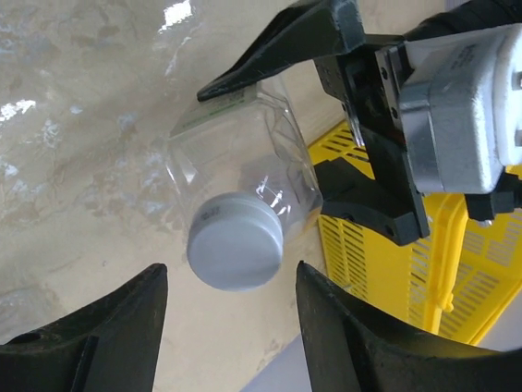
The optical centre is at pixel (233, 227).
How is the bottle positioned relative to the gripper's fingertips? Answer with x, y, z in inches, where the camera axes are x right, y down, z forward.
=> (0.2, -1.9, 1.5)
